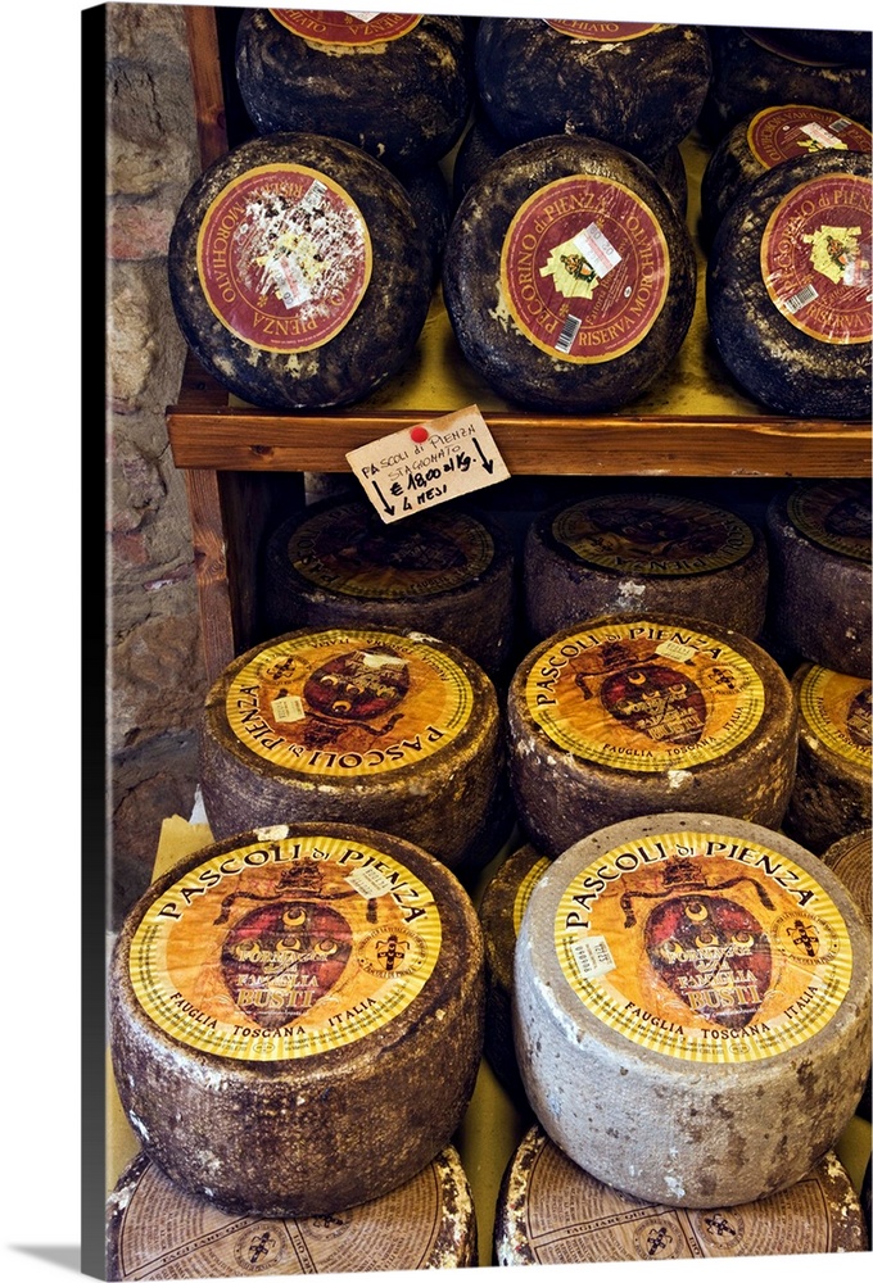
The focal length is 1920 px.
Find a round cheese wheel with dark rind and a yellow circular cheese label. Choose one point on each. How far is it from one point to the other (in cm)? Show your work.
Round cheese wheel with dark rind: pixel (298, 1016), depth ≈ 95.1 cm
Yellow circular cheese label: pixel (284, 948), depth ≈ 98.7 cm
Offset in the image plane ≈ 3.0 cm
Depth offset = 98.7 - 95.1 = 3.6 cm
Straight-line distance = √(offset in the image plane² + depth offset²) = √(3.0² + 3.6²) = 4.7 cm
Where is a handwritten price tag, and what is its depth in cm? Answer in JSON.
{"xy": [428, 463], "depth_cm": 113.4}
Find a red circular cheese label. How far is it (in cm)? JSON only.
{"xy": [584, 268], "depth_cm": 111.0}
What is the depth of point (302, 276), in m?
1.097
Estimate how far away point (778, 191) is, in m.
1.124
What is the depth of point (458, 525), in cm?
135.9
